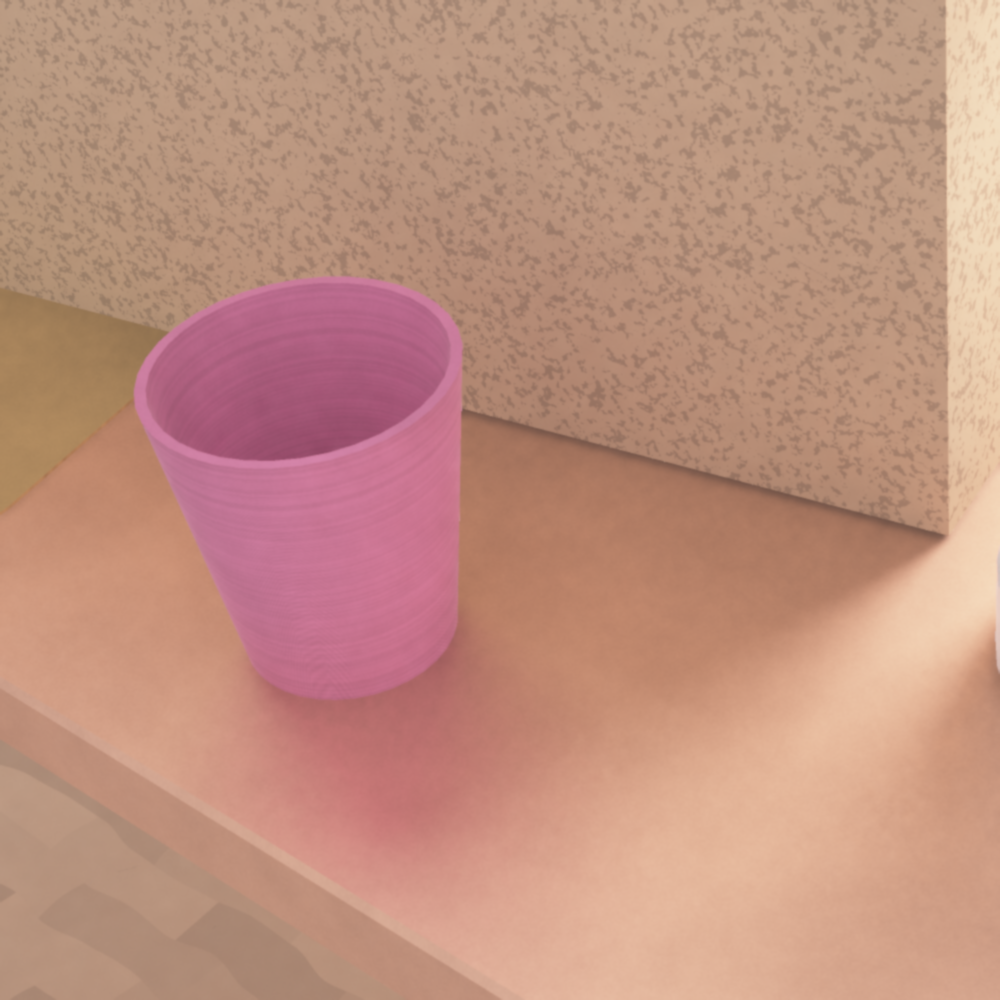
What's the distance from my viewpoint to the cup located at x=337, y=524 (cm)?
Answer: 59 centimeters
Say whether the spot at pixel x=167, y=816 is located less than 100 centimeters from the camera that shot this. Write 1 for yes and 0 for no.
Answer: 1
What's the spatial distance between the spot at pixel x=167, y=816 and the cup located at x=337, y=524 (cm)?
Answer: 10 centimeters
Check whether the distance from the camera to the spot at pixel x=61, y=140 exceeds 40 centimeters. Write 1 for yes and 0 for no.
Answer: 1
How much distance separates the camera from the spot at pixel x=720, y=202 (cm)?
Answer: 63 centimeters
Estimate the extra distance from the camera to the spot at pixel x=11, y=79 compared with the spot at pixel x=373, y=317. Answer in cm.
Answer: 12 centimeters
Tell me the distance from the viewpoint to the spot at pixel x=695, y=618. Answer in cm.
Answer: 65 centimeters
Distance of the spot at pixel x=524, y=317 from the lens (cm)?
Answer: 70 centimeters
